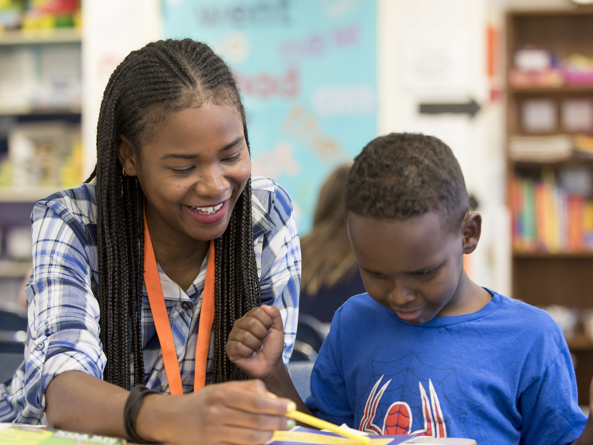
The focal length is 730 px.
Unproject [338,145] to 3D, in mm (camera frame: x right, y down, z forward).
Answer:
(198, -365, 3458)

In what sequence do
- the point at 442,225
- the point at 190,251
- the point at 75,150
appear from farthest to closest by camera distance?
the point at 75,150 > the point at 190,251 > the point at 442,225

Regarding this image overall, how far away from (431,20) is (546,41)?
4.98ft

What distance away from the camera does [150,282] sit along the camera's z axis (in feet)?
4.46

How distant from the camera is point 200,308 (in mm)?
1394

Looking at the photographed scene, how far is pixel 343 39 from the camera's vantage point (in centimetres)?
346

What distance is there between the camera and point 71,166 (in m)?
4.33

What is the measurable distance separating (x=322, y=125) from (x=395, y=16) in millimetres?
607

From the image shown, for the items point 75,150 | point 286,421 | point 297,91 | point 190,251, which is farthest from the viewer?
point 75,150

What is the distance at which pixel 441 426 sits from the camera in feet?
3.74

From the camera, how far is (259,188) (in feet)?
4.83

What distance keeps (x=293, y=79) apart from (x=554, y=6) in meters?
2.01

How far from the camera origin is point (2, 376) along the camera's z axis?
1.54 m

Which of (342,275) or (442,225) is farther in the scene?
(342,275)

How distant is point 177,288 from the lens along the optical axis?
1.37 m

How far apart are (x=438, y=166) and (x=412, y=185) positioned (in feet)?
0.21

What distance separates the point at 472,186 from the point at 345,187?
2.21 m

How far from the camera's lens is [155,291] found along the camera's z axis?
136 centimetres

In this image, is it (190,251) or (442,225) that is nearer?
(442,225)

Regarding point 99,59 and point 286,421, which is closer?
point 286,421

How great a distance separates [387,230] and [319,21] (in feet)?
8.57

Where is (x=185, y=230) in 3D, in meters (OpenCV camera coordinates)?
(-0.20, 0.01, 1.28)

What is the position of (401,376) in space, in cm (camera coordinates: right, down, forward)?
(17, 25, 119)
